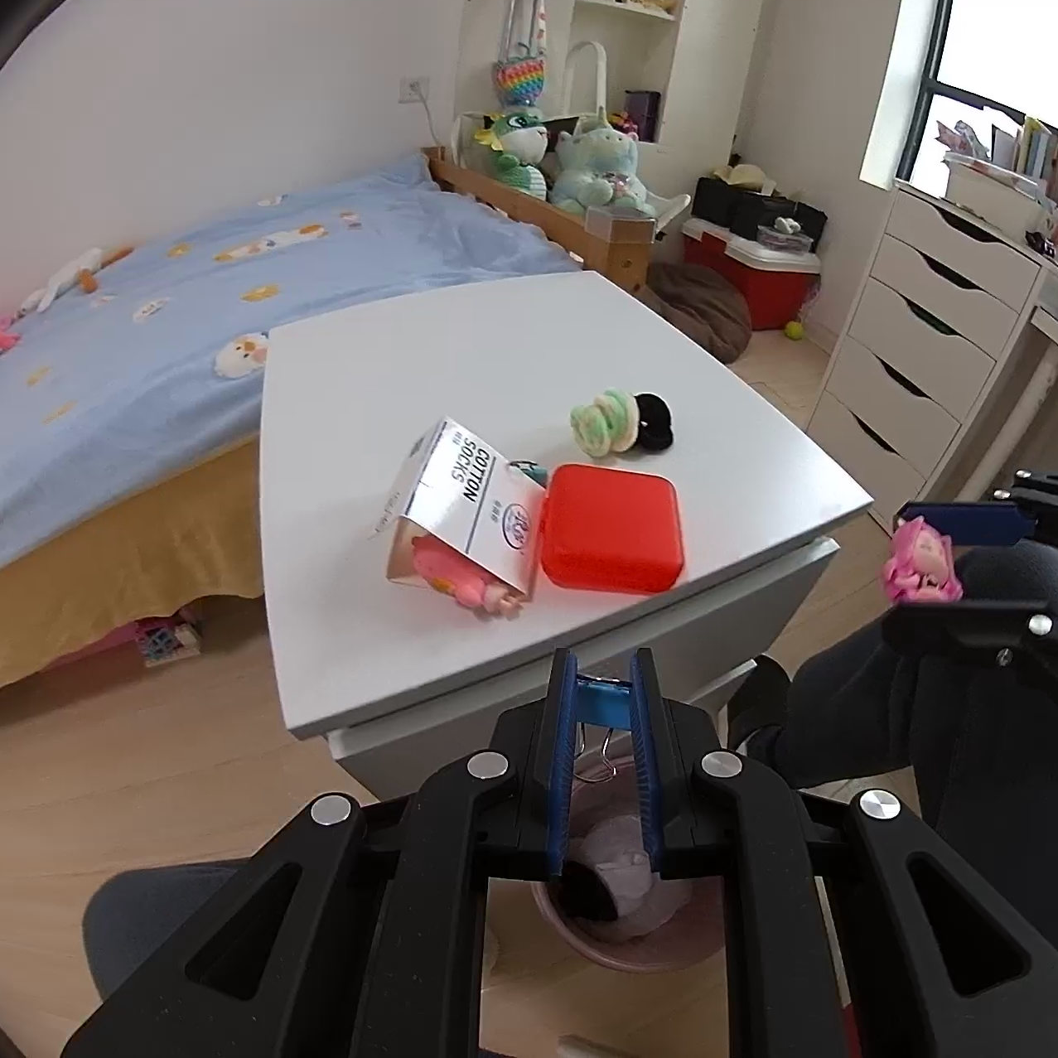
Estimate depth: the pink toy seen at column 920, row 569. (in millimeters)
about 148mm
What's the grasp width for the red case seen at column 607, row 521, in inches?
about 2.5in
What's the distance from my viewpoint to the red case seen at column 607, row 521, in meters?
about 0.227m
